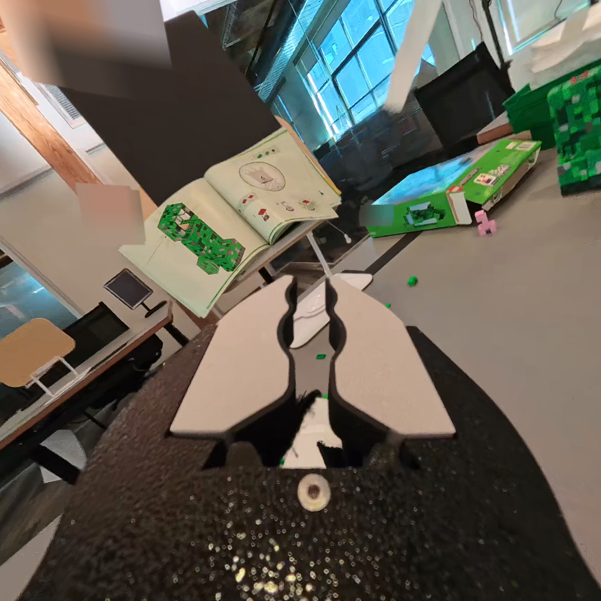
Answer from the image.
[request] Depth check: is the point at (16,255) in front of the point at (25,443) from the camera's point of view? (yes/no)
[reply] No
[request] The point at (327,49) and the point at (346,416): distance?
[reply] Approx. 6.53 m
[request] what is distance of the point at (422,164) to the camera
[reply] Approx. 3.40 m
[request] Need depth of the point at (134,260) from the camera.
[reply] Approx. 0.48 m
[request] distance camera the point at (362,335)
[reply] Approx. 0.09 m
